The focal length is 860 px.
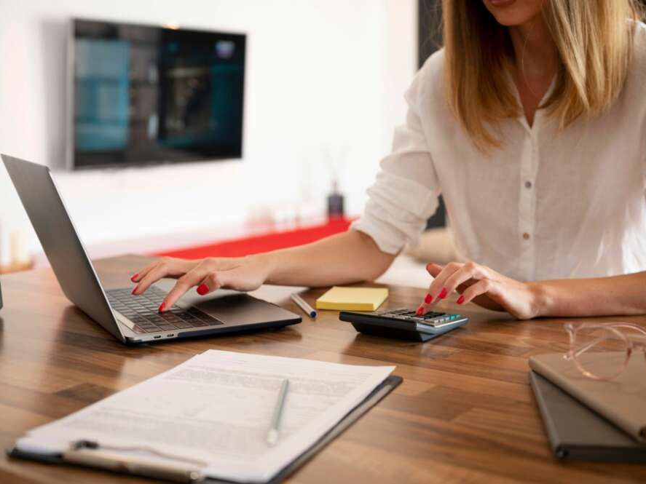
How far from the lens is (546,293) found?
4.16ft

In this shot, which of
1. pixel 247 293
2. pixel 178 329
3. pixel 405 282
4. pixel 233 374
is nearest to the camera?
pixel 233 374

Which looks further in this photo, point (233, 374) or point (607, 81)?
point (607, 81)

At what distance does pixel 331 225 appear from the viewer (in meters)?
5.11

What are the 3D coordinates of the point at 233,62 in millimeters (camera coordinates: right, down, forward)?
(-500, -1000, 4788)

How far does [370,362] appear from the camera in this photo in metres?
1.03

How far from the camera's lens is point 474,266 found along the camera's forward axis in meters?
1.21

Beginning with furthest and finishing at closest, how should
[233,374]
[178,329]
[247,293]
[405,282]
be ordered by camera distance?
1. [405,282]
2. [247,293]
3. [178,329]
4. [233,374]

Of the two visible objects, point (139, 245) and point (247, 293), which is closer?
point (247, 293)

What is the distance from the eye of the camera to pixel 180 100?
4.59 meters

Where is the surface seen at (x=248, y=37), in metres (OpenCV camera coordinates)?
(-0.43, -1.17, 4.92)

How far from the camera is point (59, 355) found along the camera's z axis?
1.08m

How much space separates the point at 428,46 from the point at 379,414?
5.16 meters

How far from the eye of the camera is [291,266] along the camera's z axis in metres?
1.48

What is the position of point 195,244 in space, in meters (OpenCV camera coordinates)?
(-0.64, 0.01, 4.30)

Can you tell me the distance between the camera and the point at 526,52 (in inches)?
66.4

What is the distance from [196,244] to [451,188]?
2.68m

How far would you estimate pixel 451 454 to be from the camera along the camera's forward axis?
0.73 metres

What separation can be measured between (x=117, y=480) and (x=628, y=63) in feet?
3.95

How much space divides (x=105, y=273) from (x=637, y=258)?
3.45 feet

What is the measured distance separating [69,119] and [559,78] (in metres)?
2.86

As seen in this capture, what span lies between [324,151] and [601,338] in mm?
4780

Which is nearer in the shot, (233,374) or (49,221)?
(233,374)
